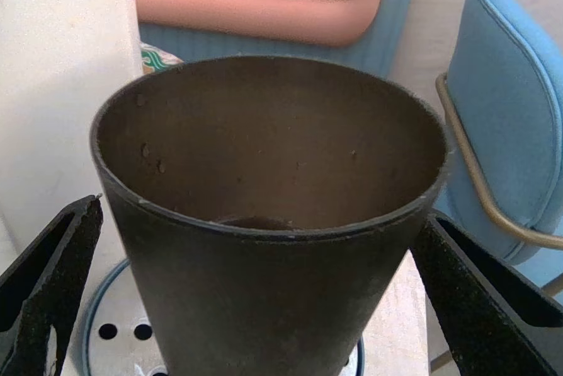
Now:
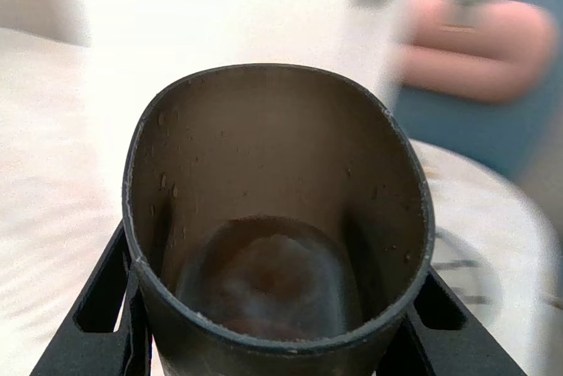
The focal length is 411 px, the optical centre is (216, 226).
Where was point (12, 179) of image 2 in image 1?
out of view
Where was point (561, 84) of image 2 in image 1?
[397, 21]
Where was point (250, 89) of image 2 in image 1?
moved
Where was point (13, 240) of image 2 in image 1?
out of view
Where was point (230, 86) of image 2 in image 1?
moved
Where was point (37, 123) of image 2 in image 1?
out of view
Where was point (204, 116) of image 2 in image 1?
moved
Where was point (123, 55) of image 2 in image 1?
out of view
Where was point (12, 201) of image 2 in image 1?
out of view
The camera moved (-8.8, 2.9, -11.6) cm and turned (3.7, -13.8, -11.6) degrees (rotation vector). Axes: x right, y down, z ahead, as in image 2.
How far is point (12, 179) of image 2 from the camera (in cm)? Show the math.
In image 1: out of view, so can't triangulate
Depth ≈ 49.0 cm
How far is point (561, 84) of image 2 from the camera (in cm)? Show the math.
In image 1: (397, 21)
Lens distortion: small
Without the rotation = (397, 21) rotated by (-3.7, 13.8, 11.6) degrees = (567, 79)
Disparity in x = 567 - 561 = 6 px, too small to triangulate
Depth ≈ 90.8 cm
